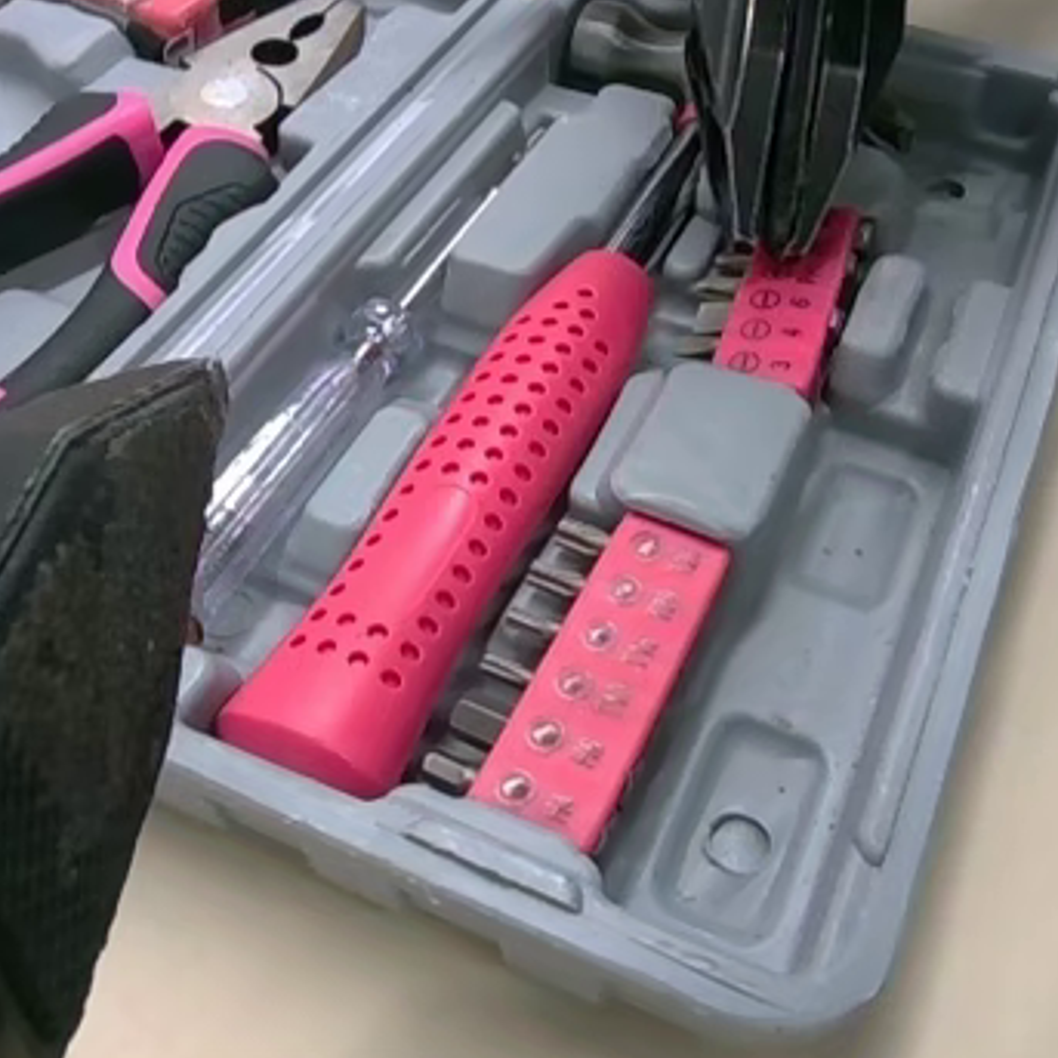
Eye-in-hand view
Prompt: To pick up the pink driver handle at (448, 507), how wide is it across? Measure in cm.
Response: The real width of the pink driver handle at (448, 507) is roughly 2.0 cm.

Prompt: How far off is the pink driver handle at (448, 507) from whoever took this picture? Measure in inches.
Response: In camera coordinates, the pink driver handle at (448, 507) has a depth of 6.2 in.

